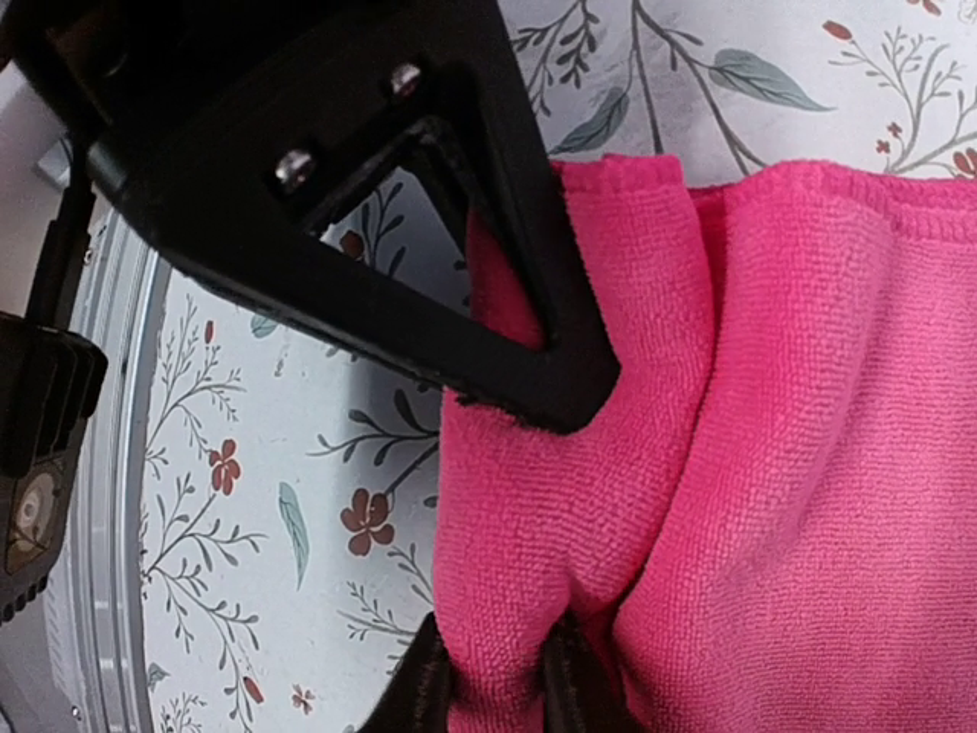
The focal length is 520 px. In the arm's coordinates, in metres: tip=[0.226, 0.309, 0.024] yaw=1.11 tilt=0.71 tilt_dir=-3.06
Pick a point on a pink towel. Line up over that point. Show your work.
Pink towel: pixel (754, 530)
Where the gripper would land: (531, 601)
Gap right in the image ≈ 0.047 m
Gap up in the image ≈ 0.021 m
Image right, in the arm's axes = (cos(yaw), sin(yaw)) = (cos(1.11), sin(1.11)) = (0.445, 0.896)
Image up, in the arm's axes = (-sin(yaw), cos(yaw)) = (-0.896, 0.445)
Move = gap right × image right + gap up × image up = 0.047 × (0.445, 0.896) + 0.021 × (-0.896, 0.445) = (0.002, 0.051) m
New position = tip + move = (0.226, 0.309) + (0.002, 0.051) = (0.228, 0.360) m
Distance to move = √(0.002² + 0.051²) = 0.051 m
Lined up already (within 0.02 m)? 0.051 ≥ 0.02, so no
